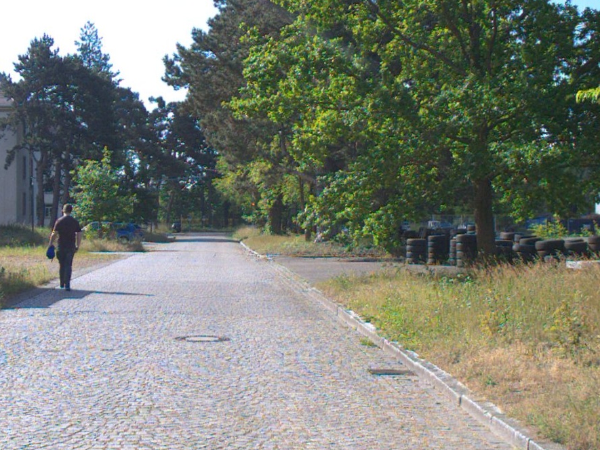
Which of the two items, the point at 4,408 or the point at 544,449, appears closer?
the point at 544,449

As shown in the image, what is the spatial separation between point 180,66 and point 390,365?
139ft

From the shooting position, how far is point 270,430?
829cm

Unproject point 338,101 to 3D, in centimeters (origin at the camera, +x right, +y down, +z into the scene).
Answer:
(90, -277, 2593)

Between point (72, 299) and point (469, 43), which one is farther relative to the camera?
point (469, 43)

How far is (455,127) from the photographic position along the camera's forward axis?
2179 centimetres

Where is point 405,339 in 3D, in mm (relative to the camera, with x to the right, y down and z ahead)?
(1286, 1351, 13721)

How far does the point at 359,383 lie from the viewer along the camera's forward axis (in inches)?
426

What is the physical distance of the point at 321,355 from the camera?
42.8ft

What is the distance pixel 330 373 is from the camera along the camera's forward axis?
11.5 metres

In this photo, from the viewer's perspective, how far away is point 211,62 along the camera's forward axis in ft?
152

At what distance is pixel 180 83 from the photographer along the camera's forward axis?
166 ft

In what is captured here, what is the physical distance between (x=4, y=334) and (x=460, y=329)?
6.14m

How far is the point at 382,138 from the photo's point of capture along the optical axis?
25.8 m

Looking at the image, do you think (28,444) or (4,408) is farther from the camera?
(4,408)

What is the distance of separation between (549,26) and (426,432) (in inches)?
596

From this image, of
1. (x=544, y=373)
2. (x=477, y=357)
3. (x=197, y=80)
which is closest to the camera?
(x=544, y=373)

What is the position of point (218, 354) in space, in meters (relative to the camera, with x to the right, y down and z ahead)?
(-0.96, 1.46, 12.88)

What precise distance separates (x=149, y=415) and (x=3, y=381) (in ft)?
8.49

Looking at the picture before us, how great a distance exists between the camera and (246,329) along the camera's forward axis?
52.2ft

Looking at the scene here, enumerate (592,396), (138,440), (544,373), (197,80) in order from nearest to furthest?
(592,396)
(138,440)
(544,373)
(197,80)

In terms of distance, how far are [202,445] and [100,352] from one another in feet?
18.3

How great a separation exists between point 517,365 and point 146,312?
30.1 feet
